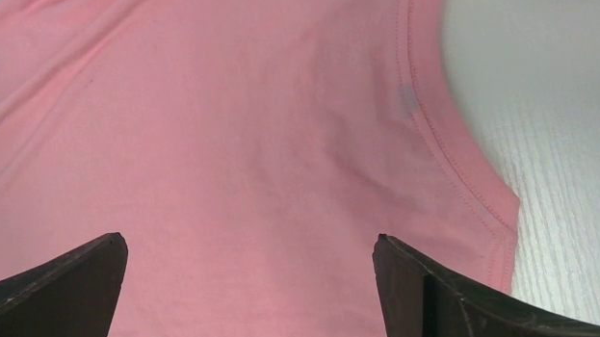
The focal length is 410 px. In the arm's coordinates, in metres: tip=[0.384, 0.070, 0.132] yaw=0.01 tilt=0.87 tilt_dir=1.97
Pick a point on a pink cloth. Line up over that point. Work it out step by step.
Pink cloth: at (203, 110)
Going straight down, the gripper lands at: (331, 208)
Offset right in the picture: about -0.088 m
Offset up in the picture: about 0.064 m
Picture right, in the arm's axes = (cos(yaw), sin(yaw)) = (cos(0.01), sin(0.01)) = (1.000, 0.010)
Picture up, in the arm's axes = (-sin(yaw), cos(yaw)) = (-0.010, 1.000)
Move = offset right * picture right + offset up * picture up = -0.088 * (1.000, 0.010) + 0.064 * (-0.010, 1.000) = (-0.089, 0.063) m
New position = tip + move = (0.384, 0.070) + (-0.089, 0.063) = (0.295, 0.133) m
Length of the move = sqrt((-0.089)^2 + 0.063^2) = 0.109 m
Already lined up (within 0.02 m)? 0.109 >= 0.02, so no
